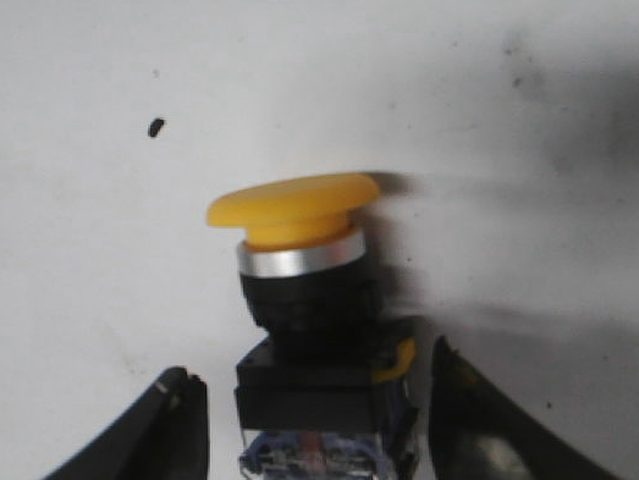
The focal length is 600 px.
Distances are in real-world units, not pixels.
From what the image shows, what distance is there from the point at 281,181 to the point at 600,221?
0.07 m

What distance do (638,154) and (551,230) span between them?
22 mm

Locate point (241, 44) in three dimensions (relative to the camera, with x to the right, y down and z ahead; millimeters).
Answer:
(-20, -49, 151)

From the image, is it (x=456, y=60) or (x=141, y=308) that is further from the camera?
(x=141, y=308)

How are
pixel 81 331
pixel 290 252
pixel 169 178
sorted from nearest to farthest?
pixel 290 252 < pixel 169 178 < pixel 81 331

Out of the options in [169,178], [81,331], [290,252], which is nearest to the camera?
[290,252]

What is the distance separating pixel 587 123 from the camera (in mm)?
127

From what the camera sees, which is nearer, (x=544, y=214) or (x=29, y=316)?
(x=544, y=214)

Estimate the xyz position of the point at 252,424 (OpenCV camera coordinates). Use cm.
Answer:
(-1.5, 4.1, 13.5)

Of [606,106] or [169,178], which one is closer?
[606,106]

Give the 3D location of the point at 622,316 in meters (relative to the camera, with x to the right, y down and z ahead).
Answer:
(0.065, 0.016, 0.131)

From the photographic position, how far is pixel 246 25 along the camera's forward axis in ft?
0.49

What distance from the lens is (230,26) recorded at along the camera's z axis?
0.15 m

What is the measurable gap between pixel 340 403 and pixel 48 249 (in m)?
0.11

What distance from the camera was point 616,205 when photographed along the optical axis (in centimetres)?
12.8

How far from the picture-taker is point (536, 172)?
5.20 inches

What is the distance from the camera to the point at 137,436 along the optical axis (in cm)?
8.6

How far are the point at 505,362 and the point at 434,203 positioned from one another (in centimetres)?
4.0

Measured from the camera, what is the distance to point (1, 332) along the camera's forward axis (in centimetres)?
19.6

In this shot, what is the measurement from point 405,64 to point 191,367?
101 millimetres

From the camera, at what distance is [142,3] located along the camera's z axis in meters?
0.16

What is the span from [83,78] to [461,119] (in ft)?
0.34

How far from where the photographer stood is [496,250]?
13.8cm
